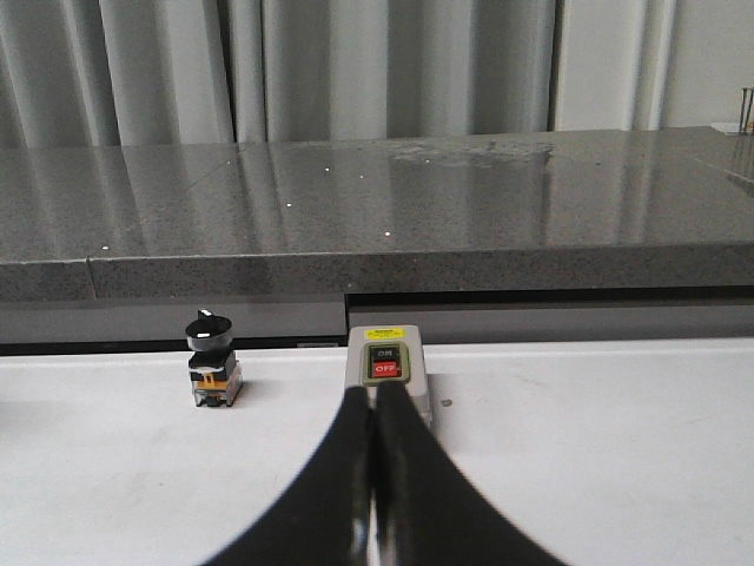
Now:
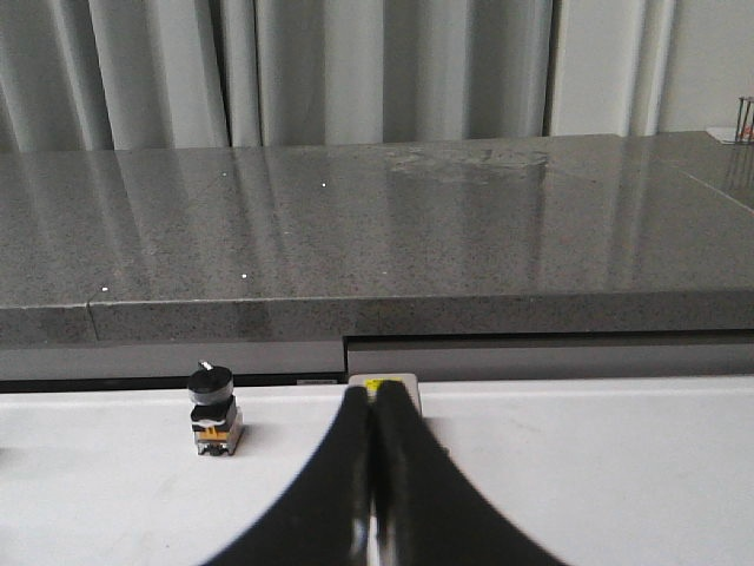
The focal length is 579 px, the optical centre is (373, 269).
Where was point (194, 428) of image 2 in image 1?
[192, 377]
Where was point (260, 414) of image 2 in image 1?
[261, 372]
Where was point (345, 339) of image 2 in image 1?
[347, 298]
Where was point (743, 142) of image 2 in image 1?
[748, 133]
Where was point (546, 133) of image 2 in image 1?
[550, 130]
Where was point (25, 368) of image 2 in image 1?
[23, 330]
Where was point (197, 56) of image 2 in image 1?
[204, 53]
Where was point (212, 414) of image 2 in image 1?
[210, 361]
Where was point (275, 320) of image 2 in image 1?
[276, 276]
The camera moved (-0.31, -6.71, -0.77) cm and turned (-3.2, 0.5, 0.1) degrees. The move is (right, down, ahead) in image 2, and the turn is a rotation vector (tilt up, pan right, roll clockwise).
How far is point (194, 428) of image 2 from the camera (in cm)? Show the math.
Match in image 1: (192, 377)
Lens distortion: small
Without the rotation = (192, 377) rotated by (3.2, -0.5, -0.1) degrees = (188, 344)
Parallax in y = 344 - 428 = -84 px
Pixels from centre = 344 - 269 = 75 px
Depth = (focal length · move down - pixels from centre · move ahead) / parallax = (579 · (-6.71) - 75 · (-0.77)) / (-84) = (-3885.09 - (-57.75)) / (-84) = -3827.34 / (-84) = 45.6 cm
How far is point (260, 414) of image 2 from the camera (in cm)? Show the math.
Match in image 1: (261, 372)
Lens distortion: small
Without the rotation = (261, 372) rotated by (3.2, -0.5, -0.1) degrees = (257, 339)
Parallax in y = 339 - 414 = -75 px
Pixels from centre = 339 - 269 = 70 px
Depth = (focal length · move down - pixels from centre · move ahead) / parallax = (579 · (-6.71) - 70 · (-0.77)) / (-75) = (-3885.09 - (-53.9)) / (-75) = -3831.19 / (-75) = 51.1 cm
